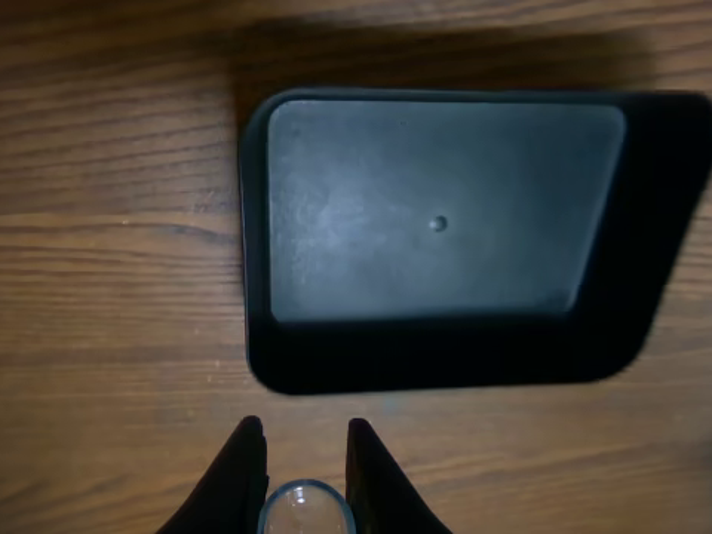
As far as I can tell, point 644,466 is 34.2 cm from the camera.
Along the depth axis, point 183,318 lies beyond point 298,71 by 3.8 cm.
The depth of point 103,307 is 22.3 cm.
